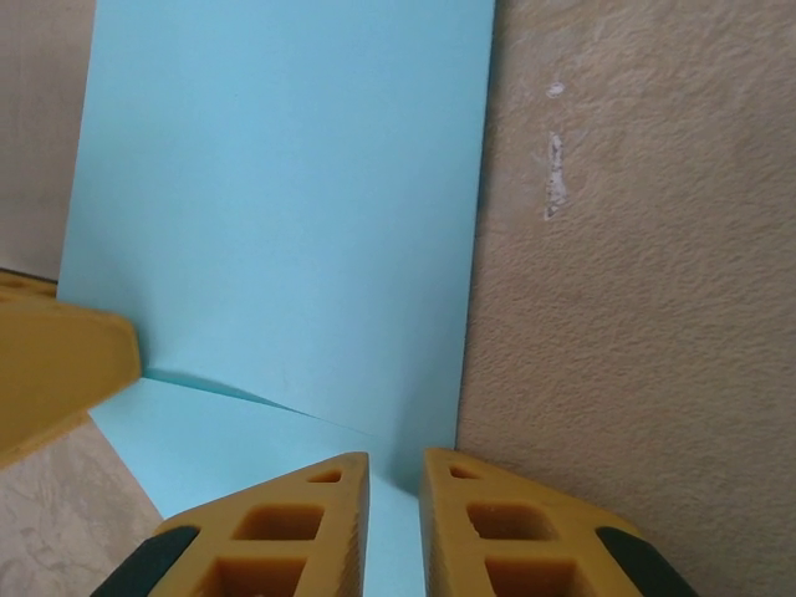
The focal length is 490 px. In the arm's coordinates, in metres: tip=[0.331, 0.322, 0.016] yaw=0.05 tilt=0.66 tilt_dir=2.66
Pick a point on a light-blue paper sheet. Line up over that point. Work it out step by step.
Light-blue paper sheet: at (275, 193)
Where the gripper would land: (408, 464)
Error right in the picture ≈ -0.031 m
Error up in the picture ≈ 0.054 m
Picture right, in the arm's axes = (cos(yaw), sin(yaw)) = (cos(0.05), sin(0.05)) = (0.999, 0.050)
Picture up, in the arm's axes = (-sin(yaw), cos(yaw)) = (-0.050, 0.999)
Move = error right * picture right + error up * picture up = -0.031 * (0.999, 0.050) + 0.054 * (-0.050, 0.999) = (-0.034, 0.052) m
New position = tip + move = (0.331, 0.322) + (-0.034, 0.052) = (0.297, 0.374) m
Distance to move = sqrt((-0.034)^2 + 0.052^2) = 0.062 m
Lined up before moving (within 0.02 m)? 0.062 >= 0.02, so no
